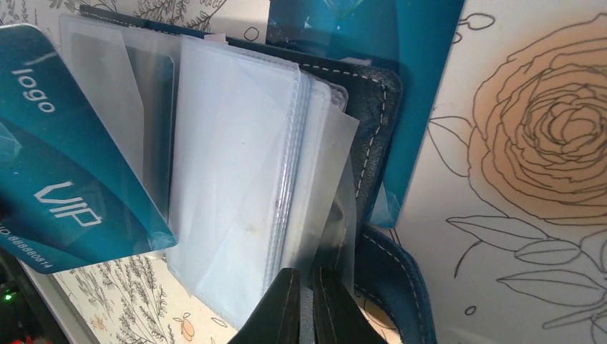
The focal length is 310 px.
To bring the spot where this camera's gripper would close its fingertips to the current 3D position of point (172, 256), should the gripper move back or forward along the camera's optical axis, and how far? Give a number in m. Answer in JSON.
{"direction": "forward", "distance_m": 0.033}

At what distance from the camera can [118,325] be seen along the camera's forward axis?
0.216 meters

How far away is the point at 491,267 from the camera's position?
0.234 ft

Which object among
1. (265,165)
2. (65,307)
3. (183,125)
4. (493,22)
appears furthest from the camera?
(65,307)

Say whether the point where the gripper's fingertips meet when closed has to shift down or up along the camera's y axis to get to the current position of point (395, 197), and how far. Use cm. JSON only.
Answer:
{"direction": "up", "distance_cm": 2.8}

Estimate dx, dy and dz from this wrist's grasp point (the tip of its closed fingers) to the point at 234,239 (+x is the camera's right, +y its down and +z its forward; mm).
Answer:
(-25, -13, 6)

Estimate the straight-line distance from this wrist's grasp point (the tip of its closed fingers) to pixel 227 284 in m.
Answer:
0.033

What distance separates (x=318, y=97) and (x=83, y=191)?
0.260 ft

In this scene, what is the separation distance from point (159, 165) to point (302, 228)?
72 mm

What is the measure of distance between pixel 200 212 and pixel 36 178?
48 mm

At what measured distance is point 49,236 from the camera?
0.335ft

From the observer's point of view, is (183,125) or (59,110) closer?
(59,110)

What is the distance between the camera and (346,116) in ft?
0.240

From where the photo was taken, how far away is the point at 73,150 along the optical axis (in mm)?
86

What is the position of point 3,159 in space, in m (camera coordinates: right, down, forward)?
(-0.081, -0.004, 0.082)

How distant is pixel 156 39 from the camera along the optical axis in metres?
0.109

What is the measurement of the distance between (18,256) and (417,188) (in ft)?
0.433

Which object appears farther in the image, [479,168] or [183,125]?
[183,125]

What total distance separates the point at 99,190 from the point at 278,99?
0.066 meters

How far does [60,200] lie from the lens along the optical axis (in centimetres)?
9.5

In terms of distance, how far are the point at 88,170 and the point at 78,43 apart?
0.067 m

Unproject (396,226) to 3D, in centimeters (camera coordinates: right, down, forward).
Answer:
(2.5, 1.4, 8.3)

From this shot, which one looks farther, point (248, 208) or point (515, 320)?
point (248, 208)

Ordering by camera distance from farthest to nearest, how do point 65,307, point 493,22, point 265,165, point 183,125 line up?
point 65,307, point 183,125, point 265,165, point 493,22

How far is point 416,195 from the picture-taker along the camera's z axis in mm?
78

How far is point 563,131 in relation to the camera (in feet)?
0.195

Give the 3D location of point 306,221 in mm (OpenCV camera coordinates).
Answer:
(1, 13, 84)
